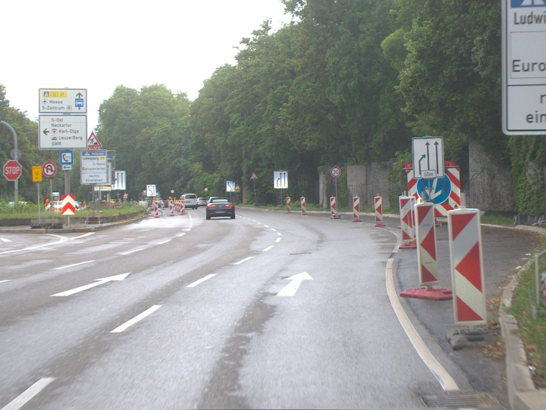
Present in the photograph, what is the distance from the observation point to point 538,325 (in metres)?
10.5

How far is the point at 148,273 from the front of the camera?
20.3 metres

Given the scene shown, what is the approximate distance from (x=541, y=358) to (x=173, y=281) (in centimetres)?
1031

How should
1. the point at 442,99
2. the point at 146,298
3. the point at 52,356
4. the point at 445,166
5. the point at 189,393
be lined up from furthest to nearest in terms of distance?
the point at 442,99, the point at 445,166, the point at 146,298, the point at 52,356, the point at 189,393

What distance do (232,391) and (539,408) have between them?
2334mm

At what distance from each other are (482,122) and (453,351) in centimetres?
4488

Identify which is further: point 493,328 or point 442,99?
point 442,99

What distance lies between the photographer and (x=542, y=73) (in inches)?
482

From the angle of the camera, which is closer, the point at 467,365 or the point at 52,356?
the point at 467,365

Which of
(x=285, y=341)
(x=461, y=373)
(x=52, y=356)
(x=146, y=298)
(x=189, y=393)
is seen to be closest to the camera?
(x=189, y=393)

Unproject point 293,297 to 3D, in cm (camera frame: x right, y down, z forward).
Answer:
(29, 124, 1593)

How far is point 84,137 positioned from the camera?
50.9 m

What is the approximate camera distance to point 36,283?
1820cm

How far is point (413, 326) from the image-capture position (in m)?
12.5

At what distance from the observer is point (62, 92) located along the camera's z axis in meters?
50.7

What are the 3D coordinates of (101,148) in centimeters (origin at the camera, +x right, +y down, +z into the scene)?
(-813, -264, 5531)

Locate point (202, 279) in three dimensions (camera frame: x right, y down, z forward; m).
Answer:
(-1.16, 1.22, 19.32)

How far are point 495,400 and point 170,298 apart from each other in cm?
793

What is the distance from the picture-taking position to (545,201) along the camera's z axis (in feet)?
154

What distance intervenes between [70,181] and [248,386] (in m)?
36.8

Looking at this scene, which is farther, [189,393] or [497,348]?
[497,348]

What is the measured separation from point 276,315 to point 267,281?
521cm

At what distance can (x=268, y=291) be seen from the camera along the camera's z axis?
16.9 metres
